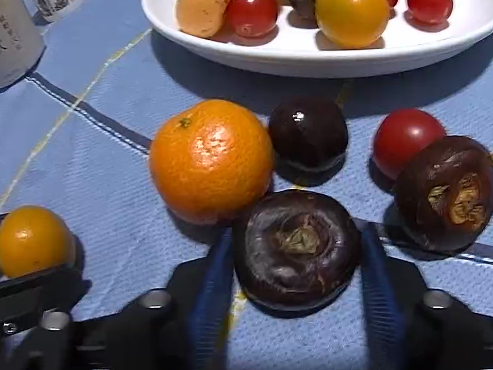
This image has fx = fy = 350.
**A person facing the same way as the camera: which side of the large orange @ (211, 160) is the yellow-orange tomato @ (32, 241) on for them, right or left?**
left

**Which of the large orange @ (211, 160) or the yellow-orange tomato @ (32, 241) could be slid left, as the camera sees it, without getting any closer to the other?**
the yellow-orange tomato

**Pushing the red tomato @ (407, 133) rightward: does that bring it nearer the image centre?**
no

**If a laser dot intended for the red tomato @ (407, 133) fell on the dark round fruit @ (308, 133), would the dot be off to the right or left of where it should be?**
left

